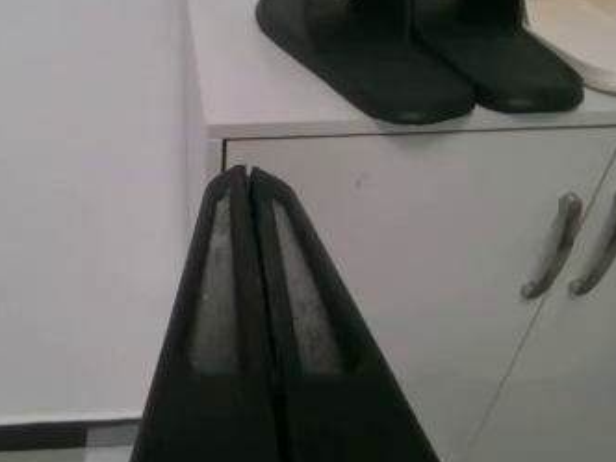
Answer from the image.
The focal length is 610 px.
From where this photo was taken, how far away is the cabinet located at <422, 281>?
about 36.4 centimeters
Of the spot at pixel <481, 240> and the spot at pixel <17, 240>, which has the smaller depth?
the spot at pixel <481, 240>
So which is further, the spot at pixel <80, 249> or the spot at pixel <564, 199>?
the spot at pixel <80, 249>
From this vantage point, how far off is the spot at pixel <78, 288>?
about 60.9 centimeters
From the camera's point of view, is the spot at pixel <394, 17> more than 80 centimeters away?
no
depth of the spot at pixel <462, 153>
about 31.1 centimeters
What's the distance between the spot at pixel <564, 199> and the cabinet located at <422, 281>?
about 8.5 centimeters
